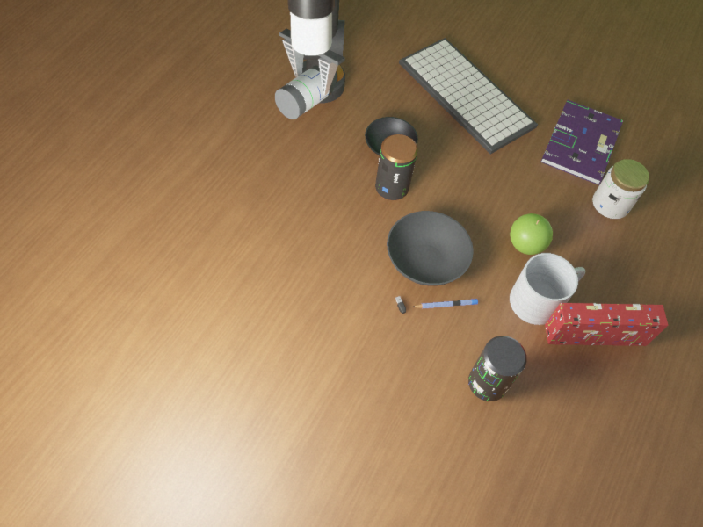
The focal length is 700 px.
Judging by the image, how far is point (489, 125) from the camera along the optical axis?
1.427 meters

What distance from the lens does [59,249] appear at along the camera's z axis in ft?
4.061

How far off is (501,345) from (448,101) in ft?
1.986

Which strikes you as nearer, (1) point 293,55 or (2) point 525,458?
(1) point 293,55

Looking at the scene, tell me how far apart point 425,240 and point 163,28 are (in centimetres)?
76.4

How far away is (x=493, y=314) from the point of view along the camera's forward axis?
1228mm

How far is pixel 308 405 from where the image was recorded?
44.21 inches

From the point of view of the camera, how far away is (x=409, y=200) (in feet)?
4.395

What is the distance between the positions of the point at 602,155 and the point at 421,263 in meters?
0.462

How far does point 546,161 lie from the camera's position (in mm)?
1402

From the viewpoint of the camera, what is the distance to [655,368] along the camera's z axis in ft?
3.921

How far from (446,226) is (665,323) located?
1.317 feet

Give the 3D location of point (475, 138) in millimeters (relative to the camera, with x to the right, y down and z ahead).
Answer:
(253, -255, 1422)

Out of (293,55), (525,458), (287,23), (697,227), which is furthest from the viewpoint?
(287,23)

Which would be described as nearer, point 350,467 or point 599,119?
point 350,467

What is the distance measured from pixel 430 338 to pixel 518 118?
1.767 feet

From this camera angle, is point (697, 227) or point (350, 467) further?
point (697, 227)

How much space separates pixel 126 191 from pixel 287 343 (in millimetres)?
434

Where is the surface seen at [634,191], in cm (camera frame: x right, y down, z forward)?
(51.3, -13.2, 126.9)

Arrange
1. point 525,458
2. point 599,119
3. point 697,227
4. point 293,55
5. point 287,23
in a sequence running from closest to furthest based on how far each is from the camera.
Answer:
point 293,55, point 525,458, point 697,227, point 599,119, point 287,23

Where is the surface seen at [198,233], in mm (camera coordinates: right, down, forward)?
(-279, -55, 1273)

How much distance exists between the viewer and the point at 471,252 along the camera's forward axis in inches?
48.56

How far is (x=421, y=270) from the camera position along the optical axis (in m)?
1.259
